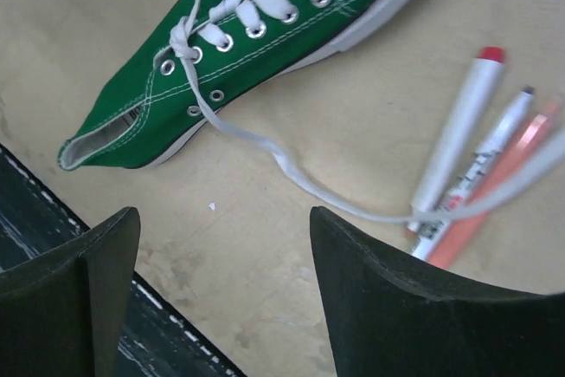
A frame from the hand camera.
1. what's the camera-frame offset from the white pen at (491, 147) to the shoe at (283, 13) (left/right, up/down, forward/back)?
0.111 m to the left, 0.064 m up, 0.012 m back
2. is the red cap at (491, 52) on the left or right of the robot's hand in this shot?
Right
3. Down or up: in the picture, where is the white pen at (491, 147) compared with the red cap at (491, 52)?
Down
